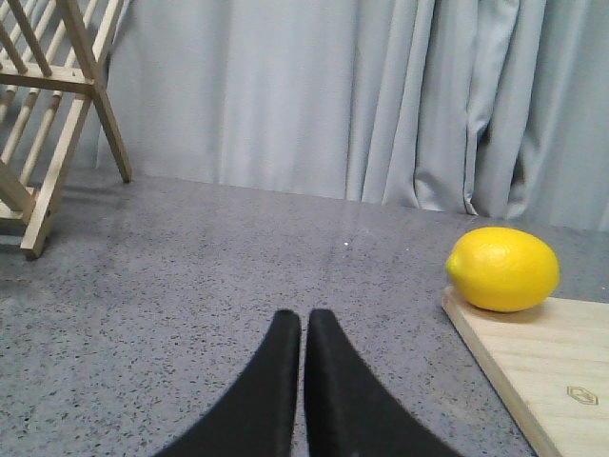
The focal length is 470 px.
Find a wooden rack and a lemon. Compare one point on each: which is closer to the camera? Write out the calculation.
Wooden rack: at (52, 106), depth ≈ 48.4 cm
Lemon: at (503, 269), depth ≈ 34.2 cm
Comparison: 34.2 < 48.4
Closer: lemon
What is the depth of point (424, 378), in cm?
30.8
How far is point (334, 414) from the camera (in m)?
0.072
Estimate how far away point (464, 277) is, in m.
0.353
